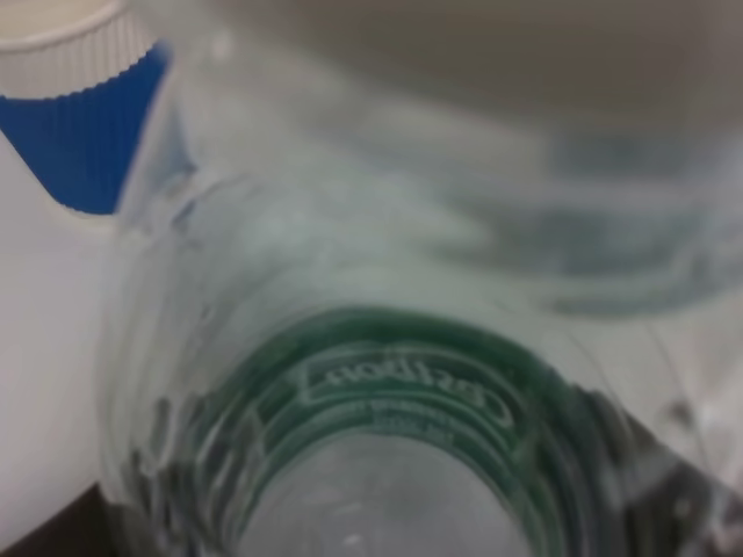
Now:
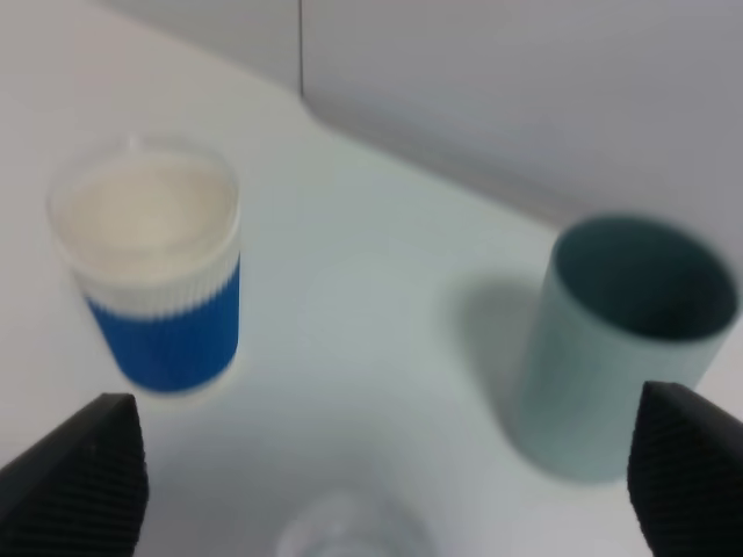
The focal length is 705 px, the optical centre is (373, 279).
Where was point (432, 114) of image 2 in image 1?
out of view
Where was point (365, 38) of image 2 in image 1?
out of view
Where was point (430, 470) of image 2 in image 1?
[443, 273]
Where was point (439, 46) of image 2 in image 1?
out of view
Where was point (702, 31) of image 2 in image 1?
out of view
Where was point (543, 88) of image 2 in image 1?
out of view
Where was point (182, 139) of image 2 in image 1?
out of view
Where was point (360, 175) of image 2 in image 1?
out of view
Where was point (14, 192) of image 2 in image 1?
out of view
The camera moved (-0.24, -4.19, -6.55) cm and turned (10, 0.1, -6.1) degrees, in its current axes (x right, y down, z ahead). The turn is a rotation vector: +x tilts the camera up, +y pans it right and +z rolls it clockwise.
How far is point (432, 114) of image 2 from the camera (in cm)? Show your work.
Same point in image 1: out of view, so can't triangulate
Estimated depth ≈ 48.9 cm
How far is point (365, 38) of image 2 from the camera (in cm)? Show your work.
Same point in image 1: out of view, so can't triangulate
Estimated depth ≈ 48.5 cm
